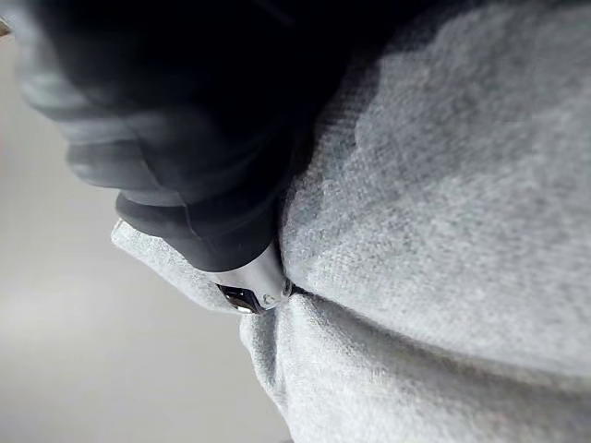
Estimate the camera's range to pixel [334, 91].
[A] 10.4 centimeters
[B] 16.4 centimeters
[C] 6.6 centimeters
-> C
Please give distance of pixel [452, 342] from pixel [442, 390]. Report lengths in centimetres.
-> 1.1 centimeters
Is pixel [240, 242] nearer to the camera than pixel [484, 193], or the other way round?
[A] pixel [240, 242]
[B] pixel [484, 193]
-> B
What's the distance between pixel [334, 91] and pixel [484, 193]?
[A] 3.9 centimeters
[B] 2.7 centimeters
[C] 5.8 centimeters
-> A
Please report the distance between the lens and pixel [442, 390].
[A] 6.5 centimeters
[B] 3.5 centimeters
-> A
